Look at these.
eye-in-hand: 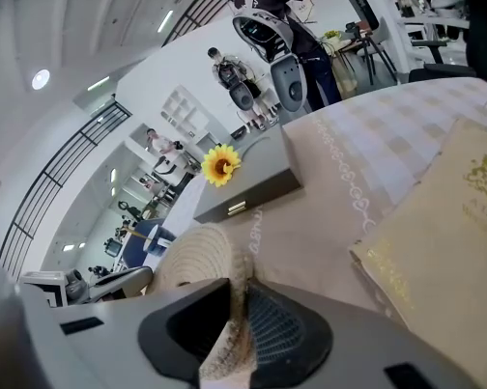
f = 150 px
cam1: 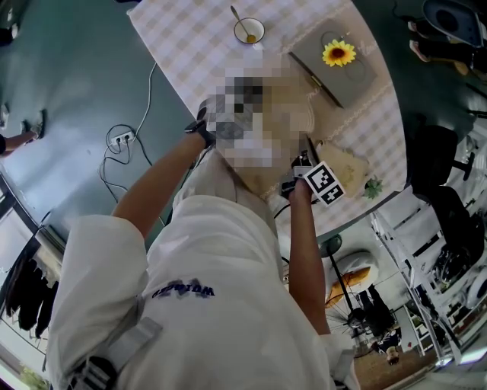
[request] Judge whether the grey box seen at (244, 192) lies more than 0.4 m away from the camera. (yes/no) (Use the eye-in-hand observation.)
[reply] no
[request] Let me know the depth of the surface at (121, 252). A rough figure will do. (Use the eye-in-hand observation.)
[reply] 1.6 m
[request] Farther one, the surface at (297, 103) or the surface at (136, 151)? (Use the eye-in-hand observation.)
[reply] the surface at (136, 151)
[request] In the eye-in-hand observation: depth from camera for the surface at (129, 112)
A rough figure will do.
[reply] 3.5 m
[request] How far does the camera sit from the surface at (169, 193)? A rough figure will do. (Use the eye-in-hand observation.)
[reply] 4.0 m
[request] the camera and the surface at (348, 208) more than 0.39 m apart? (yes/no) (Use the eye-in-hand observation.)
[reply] no
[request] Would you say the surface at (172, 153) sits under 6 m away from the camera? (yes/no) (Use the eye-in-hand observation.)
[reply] yes
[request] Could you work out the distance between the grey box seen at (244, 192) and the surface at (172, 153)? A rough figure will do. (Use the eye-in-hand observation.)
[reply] 3.8 m
